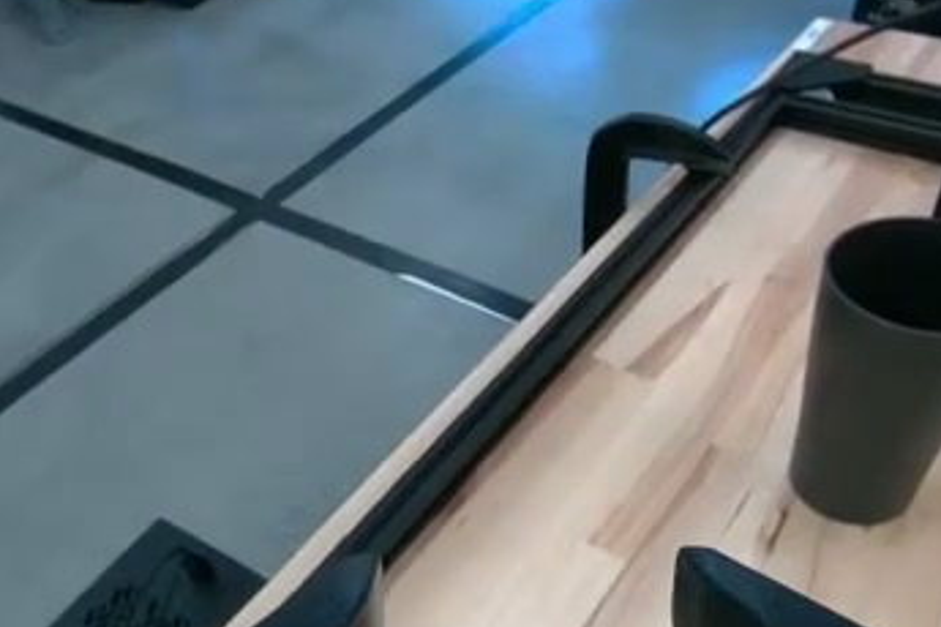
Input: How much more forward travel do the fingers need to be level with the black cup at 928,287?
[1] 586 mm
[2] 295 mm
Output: [2]
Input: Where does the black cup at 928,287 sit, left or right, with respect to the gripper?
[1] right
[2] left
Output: [1]
